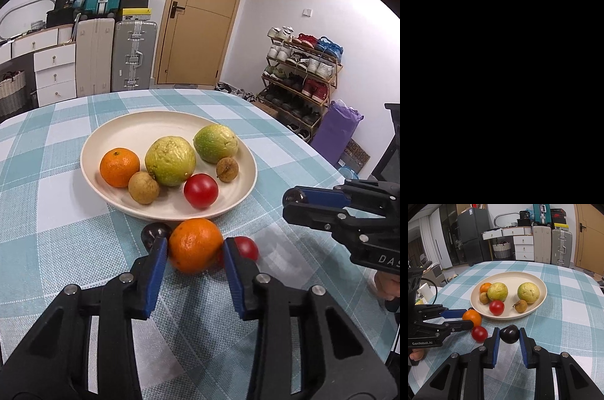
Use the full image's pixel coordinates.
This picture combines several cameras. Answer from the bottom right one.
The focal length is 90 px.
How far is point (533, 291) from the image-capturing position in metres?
0.191

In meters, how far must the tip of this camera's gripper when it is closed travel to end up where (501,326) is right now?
0.066

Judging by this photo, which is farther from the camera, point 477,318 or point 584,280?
point 584,280

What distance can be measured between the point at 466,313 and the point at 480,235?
7.130 feet

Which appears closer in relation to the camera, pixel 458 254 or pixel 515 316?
pixel 515 316

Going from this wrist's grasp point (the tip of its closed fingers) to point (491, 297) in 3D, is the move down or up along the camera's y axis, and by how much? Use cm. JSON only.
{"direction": "up", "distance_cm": 5.5}

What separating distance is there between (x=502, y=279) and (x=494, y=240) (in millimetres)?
2366

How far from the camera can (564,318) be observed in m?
0.179

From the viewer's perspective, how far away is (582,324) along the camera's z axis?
6.13 inches

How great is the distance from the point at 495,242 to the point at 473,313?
254.6 centimetres

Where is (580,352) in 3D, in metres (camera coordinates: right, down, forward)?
(0.141, 0.093, 0.112)

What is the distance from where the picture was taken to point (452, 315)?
169 mm

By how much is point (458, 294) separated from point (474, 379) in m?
0.329

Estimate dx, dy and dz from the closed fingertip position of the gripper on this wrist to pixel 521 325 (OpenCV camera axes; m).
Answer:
(0.027, 0.004, 0.060)

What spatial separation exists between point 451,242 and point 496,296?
310.0 cm

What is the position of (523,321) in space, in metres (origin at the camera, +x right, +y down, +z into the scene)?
(0.038, 0.041, 0.193)

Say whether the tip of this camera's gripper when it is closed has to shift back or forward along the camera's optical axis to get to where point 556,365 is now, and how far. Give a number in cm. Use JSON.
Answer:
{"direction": "back", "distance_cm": 6.8}

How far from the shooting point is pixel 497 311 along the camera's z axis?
19.7cm

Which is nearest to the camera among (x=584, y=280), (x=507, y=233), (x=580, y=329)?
(x=580, y=329)

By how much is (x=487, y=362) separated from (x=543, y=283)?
237 millimetres

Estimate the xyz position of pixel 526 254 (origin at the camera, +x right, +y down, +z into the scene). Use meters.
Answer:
(0.406, -0.993, 1.693)

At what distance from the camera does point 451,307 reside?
0.876ft

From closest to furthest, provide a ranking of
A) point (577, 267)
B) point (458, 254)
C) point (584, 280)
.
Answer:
1. point (584, 280)
2. point (577, 267)
3. point (458, 254)

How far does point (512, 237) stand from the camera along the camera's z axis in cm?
166.5

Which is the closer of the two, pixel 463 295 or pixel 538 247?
pixel 463 295

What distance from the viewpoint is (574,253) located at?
1.691 m

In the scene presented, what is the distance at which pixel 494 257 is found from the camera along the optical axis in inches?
84.45
